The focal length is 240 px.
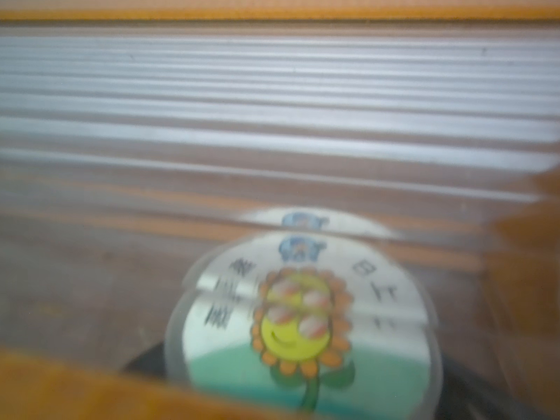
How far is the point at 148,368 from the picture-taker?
0.08m

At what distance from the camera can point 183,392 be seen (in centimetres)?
6.6

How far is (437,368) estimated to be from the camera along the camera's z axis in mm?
63

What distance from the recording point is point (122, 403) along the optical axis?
0.224 feet
